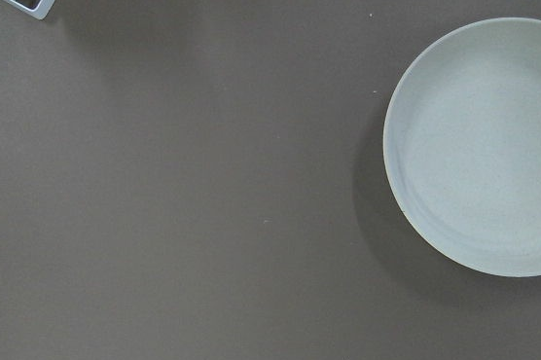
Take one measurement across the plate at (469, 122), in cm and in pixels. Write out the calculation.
Real size: about 18.8 cm
Opposite edges: (468, 25), (468, 266)
Size in the image = 266 - 25 = 241 px
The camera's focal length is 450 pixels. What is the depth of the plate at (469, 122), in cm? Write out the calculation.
Depth = focal length * real size / size in the image = 450 * 18.8 / 241 = 35.1 cm
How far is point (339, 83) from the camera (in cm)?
37.8
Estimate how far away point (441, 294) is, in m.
0.368
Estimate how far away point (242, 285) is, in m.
0.375
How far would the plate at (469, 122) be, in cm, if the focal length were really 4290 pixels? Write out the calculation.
Depth = focal length * real size / size in the image = 4290 * 18.8 / 241 = 334.7 cm
